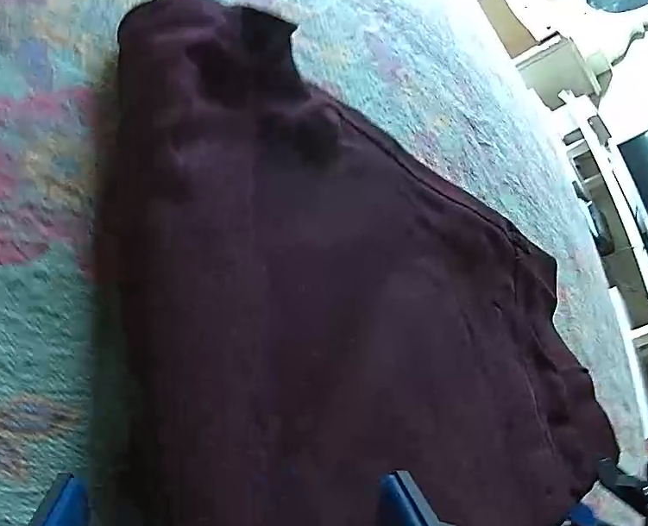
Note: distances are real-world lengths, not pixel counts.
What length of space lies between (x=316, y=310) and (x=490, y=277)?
151 millimetres

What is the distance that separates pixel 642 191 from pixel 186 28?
2150 millimetres

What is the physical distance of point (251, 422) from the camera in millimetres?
116

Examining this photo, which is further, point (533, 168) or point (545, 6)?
point (545, 6)

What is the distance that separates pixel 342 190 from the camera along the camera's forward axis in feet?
0.69

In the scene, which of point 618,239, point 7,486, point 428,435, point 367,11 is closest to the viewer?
point 7,486

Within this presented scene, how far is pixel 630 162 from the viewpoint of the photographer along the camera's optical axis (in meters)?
1.91

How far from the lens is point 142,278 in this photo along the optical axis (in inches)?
4.82

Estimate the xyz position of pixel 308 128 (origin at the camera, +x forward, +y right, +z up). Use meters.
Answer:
(0.205, -0.005, 0.053)

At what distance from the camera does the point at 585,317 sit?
60.8 cm

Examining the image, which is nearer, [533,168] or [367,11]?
[367,11]

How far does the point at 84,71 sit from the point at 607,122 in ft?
8.10

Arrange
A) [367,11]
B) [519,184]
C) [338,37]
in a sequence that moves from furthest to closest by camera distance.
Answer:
1. [519,184]
2. [367,11]
3. [338,37]

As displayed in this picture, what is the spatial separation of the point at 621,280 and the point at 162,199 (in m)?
2.05

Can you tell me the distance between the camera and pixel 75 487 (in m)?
0.09

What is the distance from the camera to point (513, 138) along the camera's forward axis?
0.68m

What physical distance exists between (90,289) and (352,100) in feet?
0.73

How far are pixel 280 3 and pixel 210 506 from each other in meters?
0.30

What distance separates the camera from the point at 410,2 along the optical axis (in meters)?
0.61

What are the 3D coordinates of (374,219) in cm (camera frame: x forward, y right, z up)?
(21.8, 2.1, 1.8)

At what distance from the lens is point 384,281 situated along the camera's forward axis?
0.672ft

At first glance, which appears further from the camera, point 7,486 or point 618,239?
point 618,239

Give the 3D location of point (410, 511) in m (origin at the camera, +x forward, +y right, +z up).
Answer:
(0.094, 0.018, -0.047)
